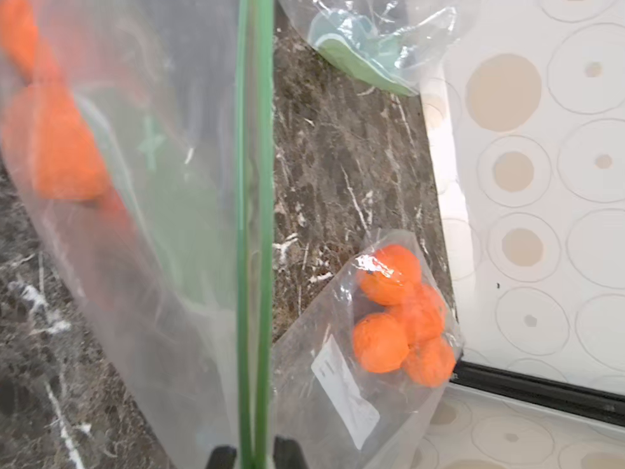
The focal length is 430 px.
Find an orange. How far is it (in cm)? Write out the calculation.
Location: (381, 345)
Opposite edges: (354, 351), (405, 334)
Apparent size = sqrt((405 - 354)^2 + (351 - 334)^2) = 54 px
Real size ≈ 6.4 cm
Distance from the camera = focal length * real size / apparent size = 430 * 6.4 / 54 = 51.0 cm
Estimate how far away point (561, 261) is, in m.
0.624
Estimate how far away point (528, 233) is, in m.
0.649
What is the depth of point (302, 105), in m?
0.500
